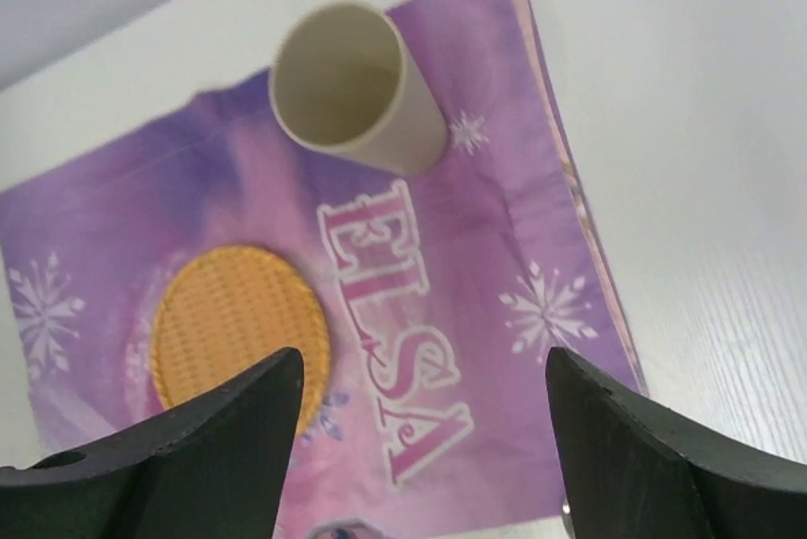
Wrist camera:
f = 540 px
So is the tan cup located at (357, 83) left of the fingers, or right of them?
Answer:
I'm going with left.
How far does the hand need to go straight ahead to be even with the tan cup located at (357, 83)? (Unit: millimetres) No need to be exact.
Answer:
Around 271 millimeters to go.
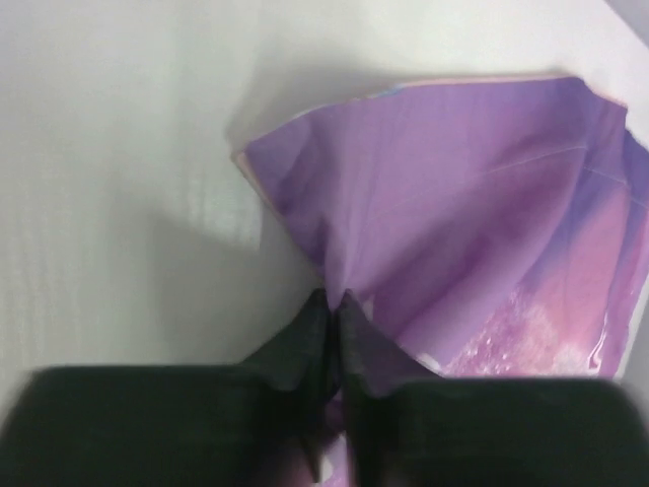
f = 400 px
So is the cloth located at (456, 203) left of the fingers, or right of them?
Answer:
I'm going with right.
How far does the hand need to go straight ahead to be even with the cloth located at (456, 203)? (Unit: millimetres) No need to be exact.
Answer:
Around 51 millimeters to go.
